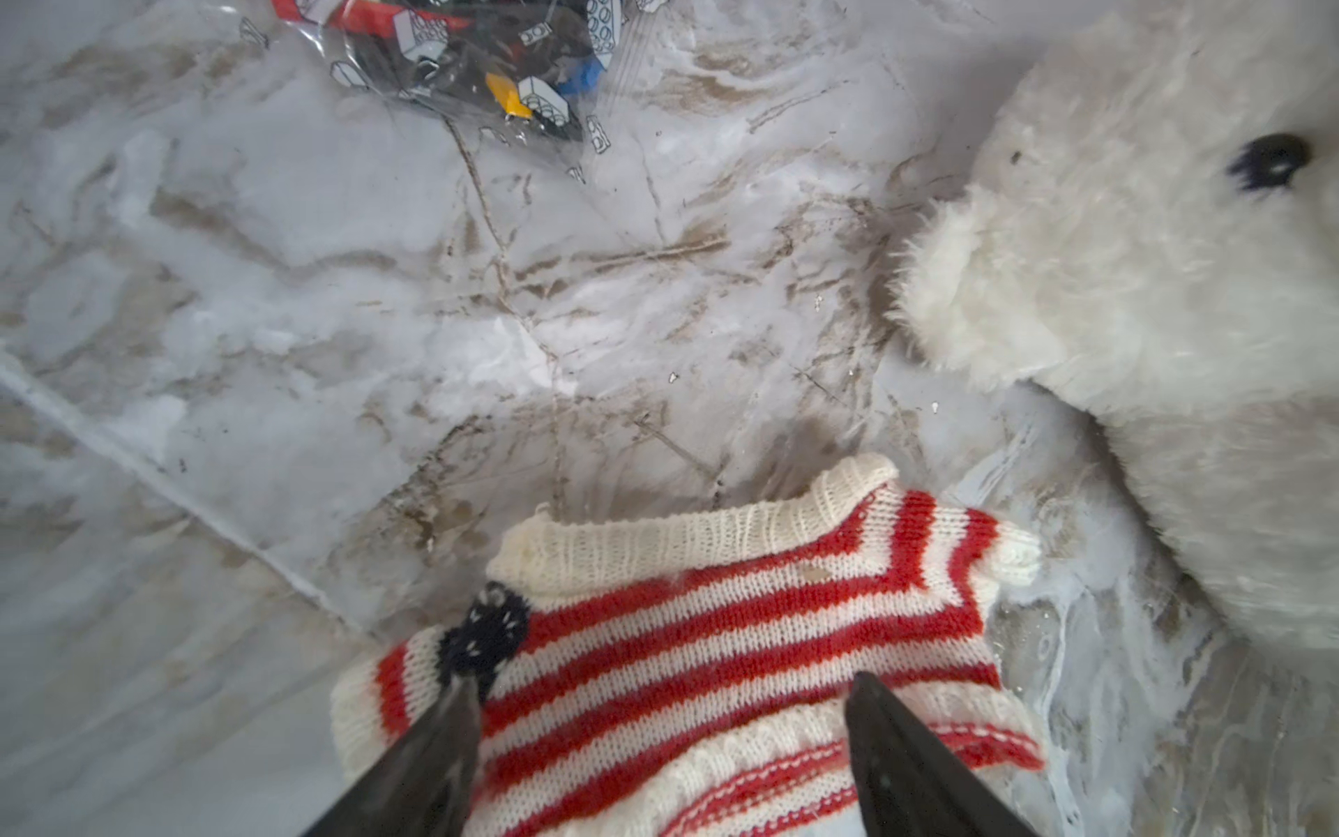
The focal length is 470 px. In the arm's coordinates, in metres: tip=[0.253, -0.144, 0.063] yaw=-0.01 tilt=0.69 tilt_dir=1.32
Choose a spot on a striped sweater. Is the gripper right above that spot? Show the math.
Striped sweater: pixel (676, 643)
Where the gripper would land: (630, 667)
Offset right in the image ≈ 0.013 m
Offset up in the image ≈ 0.004 m
Image right, in the arm's axes = (cos(yaw), sin(yaw)) = (cos(-0.01), sin(-0.01)) = (1.000, -0.010)
Image up, in the arm's axes = (-sin(yaw), cos(yaw)) = (0.010, 1.000)
Move = offset right × image right + offset up × image up = 0.013 × (1.000, -0.010) + 0.004 × (0.010, 1.000) = (0.013, 0.004) m
Goal = tip + move = (0.253, -0.144) + (0.013, 0.004) = (0.266, -0.140) m
Distance to move = √(0.013² + 0.004²) = 0.014 m
Lined up (within 0.02 m)? 0.014 < 0.02, so yes
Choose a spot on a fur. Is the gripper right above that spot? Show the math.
Fur: pixel (1132, 283)
Where the gripper would land: (630, 667)
Offset right in the image ≈ 0.138 m
Offset up in the image ≈ 0.097 m
Image right, in the arm's axes = (cos(yaw), sin(yaw)) = (cos(-0.01), sin(-0.01)) = (1.000, -0.010)
Image up, in the arm's axes = (-sin(yaw), cos(yaw)) = (0.010, 1.000)
Move = offset right × image right + offset up × image up = 0.138 × (1.000, -0.010) + 0.097 × (0.010, 1.000) = (0.139, 0.096) m
Goal = tip + move = (0.253, -0.144) + (0.139, 0.096) = (0.392, -0.048) m
Distance to move = √(0.139² + 0.096²) = 0.169 m
Lined up (within 0.02 m)? 0.169 ≥ 0.02, so no
